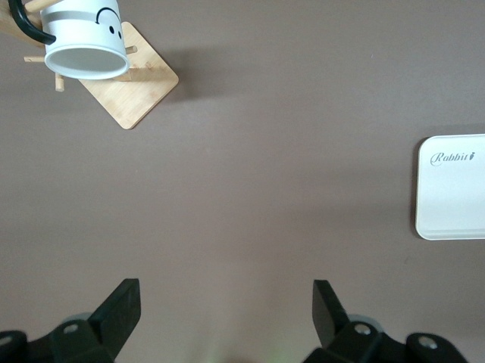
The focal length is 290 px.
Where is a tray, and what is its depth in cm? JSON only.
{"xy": [450, 187], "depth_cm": 61.1}
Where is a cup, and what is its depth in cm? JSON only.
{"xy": [86, 38], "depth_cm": 33.0}
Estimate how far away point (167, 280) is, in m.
0.680
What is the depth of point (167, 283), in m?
0.681
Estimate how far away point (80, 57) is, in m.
0.356
